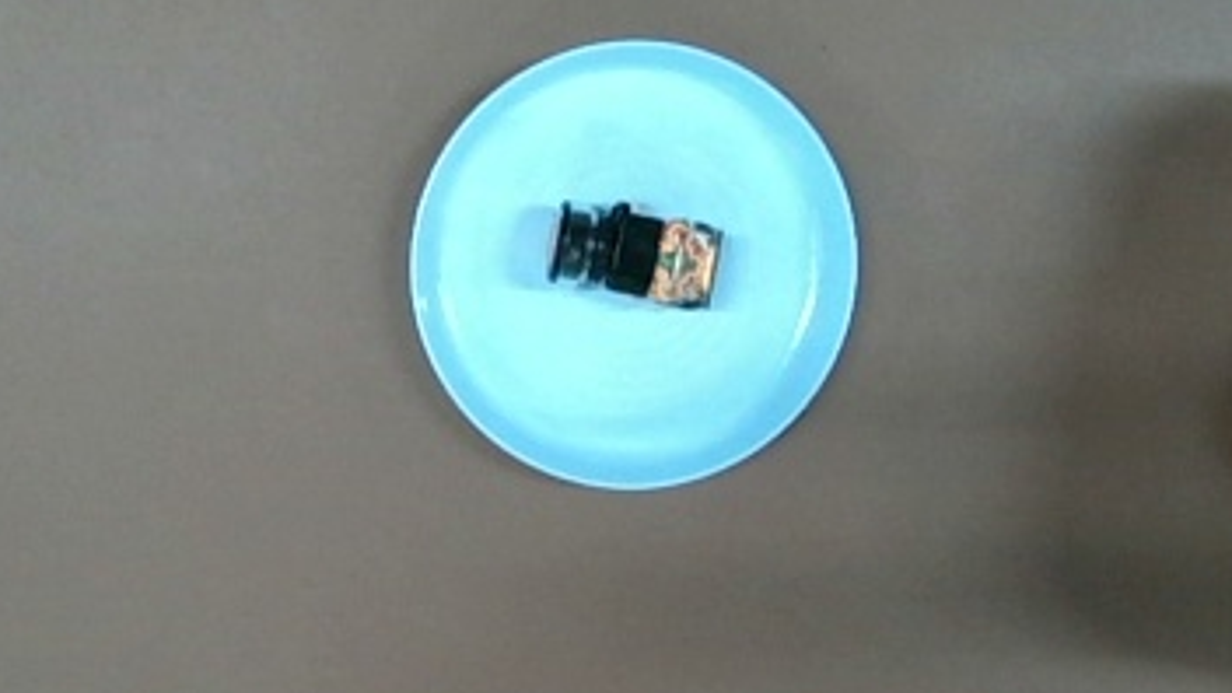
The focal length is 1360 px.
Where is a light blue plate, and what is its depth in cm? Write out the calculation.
Pixel: (607, 390)
Edges: (476, 424), (793, 107)
Size in the image = sqrt((793 - 476)**2 + (424 - 107)**2) = 448 px
Physical size ~ 18.6 cm
Depth = focal length * physical size / size in the image = 1360 * 18.6 / 448 = 56.5 cm
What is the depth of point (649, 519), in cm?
59.8
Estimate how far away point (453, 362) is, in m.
0.575
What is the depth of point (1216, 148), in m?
0.579
